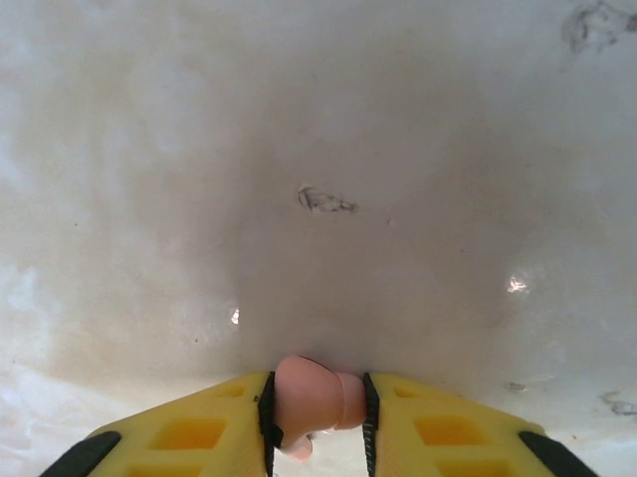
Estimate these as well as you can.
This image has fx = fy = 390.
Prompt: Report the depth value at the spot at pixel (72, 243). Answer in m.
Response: 0.091 m

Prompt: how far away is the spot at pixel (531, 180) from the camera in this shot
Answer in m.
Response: 0.069 m

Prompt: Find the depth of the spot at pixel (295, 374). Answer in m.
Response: 0.087 m

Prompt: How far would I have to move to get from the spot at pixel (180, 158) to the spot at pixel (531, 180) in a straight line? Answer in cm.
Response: 6.6 cm

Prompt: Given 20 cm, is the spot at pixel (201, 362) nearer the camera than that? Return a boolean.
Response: true

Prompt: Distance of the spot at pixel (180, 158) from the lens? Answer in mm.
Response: 78 mm

